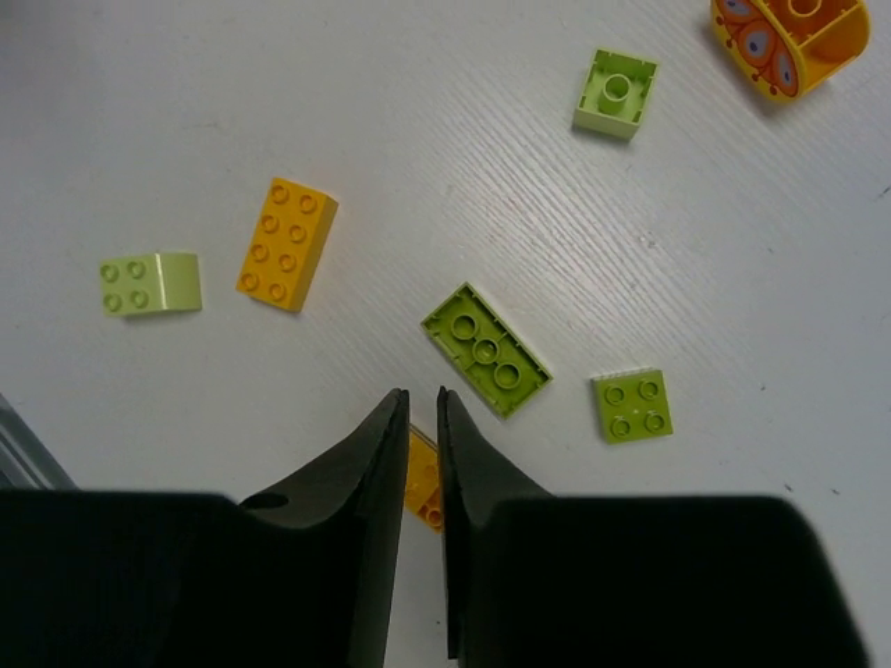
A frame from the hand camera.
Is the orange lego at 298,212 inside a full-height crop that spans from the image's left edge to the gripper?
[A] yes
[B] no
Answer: A
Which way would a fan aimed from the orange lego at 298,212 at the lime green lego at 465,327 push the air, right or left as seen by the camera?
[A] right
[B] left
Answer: A
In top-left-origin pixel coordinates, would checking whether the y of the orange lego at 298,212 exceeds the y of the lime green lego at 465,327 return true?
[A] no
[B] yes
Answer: A
